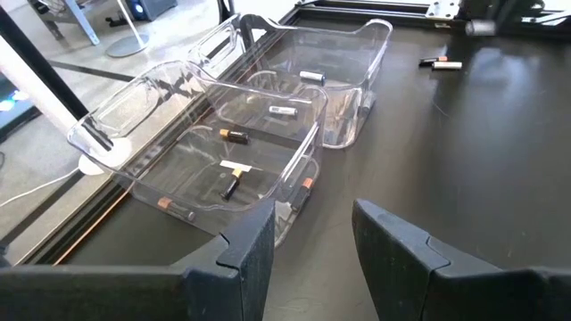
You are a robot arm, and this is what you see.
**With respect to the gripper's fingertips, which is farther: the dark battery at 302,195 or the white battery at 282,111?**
white battery

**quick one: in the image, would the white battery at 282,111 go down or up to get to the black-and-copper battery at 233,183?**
down

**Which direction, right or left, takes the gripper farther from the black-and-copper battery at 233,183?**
right

